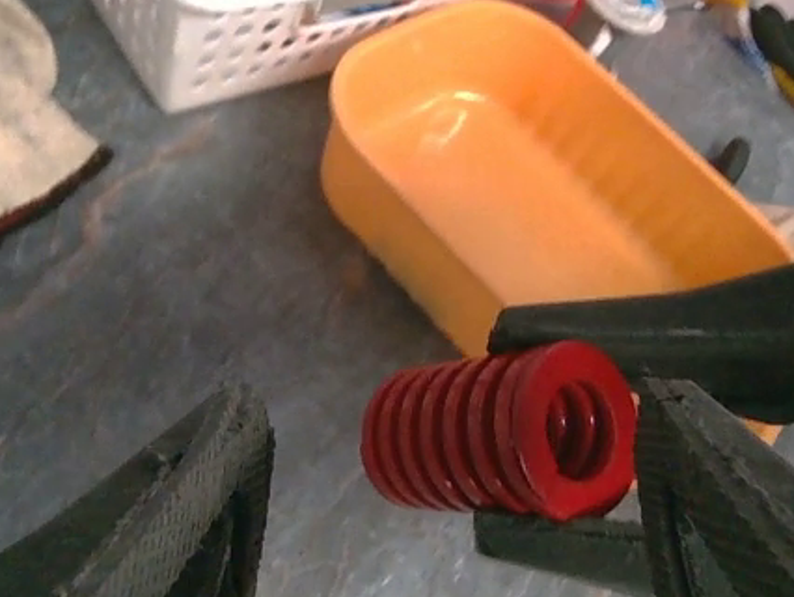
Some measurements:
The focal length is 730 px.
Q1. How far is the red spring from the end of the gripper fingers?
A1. The red spring is 2 cm away.

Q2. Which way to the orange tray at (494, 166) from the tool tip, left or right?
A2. Confirmed: right.

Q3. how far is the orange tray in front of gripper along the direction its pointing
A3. It's 31 cm.

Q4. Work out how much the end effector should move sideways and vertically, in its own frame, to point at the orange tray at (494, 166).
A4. You'd move 2 cm to the right and 9 cm down.

